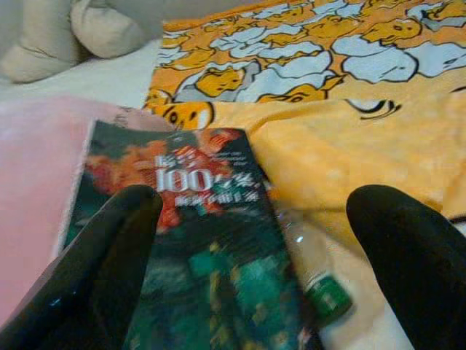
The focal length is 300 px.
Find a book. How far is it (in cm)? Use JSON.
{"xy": [220, 289], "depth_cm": 17.5}
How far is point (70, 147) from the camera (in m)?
0.238
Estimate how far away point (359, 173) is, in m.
0.223
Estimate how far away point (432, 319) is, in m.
0.066
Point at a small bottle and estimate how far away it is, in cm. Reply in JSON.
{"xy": [330, 300], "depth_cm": 19.3}
